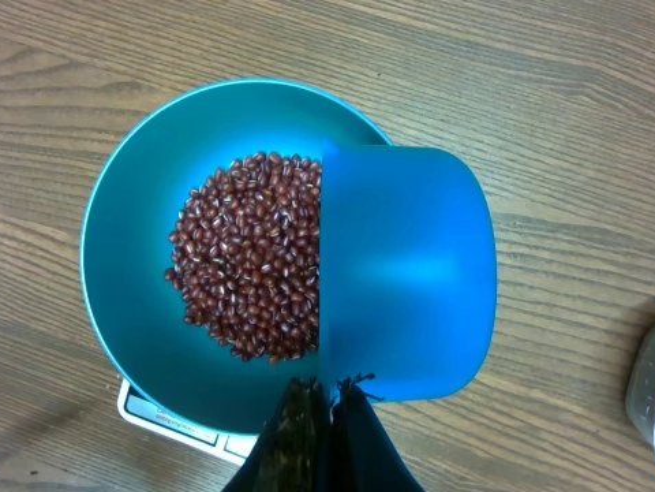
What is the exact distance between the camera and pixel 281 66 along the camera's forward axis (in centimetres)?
30.8

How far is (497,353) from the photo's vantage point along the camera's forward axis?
0.980ft

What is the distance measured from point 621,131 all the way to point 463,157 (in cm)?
10.7

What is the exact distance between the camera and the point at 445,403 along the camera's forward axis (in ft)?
0.989

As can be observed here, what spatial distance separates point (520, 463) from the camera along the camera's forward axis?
0.298 metres

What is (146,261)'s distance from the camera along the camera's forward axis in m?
0.252

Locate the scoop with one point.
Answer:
[407, 275]

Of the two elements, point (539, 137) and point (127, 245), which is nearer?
point (127, 245)

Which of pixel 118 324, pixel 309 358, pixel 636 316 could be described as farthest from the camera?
pixel 636 316

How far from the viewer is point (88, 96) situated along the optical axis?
31.7cm

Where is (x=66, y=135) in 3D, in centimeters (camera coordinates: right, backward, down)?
(-18.7, -31.8, -7.9)

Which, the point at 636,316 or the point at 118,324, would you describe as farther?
the point at 636,316

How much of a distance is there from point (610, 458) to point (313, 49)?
345mm

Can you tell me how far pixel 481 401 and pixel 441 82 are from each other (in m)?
0.219

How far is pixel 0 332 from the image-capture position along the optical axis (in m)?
0.322

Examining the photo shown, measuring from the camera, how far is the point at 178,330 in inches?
10.10

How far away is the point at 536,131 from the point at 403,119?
91 millimetres

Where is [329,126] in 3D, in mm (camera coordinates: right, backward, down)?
(1, -227, -61)
